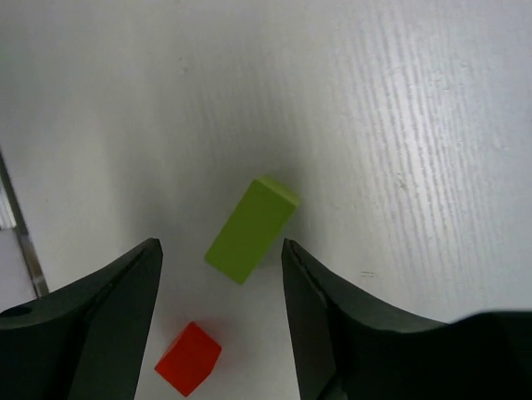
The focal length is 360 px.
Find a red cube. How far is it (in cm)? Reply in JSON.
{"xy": [185, 365], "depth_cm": 20.3}
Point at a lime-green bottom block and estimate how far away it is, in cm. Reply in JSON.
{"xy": [268, 203], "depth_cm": 17.4}
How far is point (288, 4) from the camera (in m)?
0.173
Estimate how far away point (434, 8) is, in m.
0.159
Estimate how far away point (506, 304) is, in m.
0.177
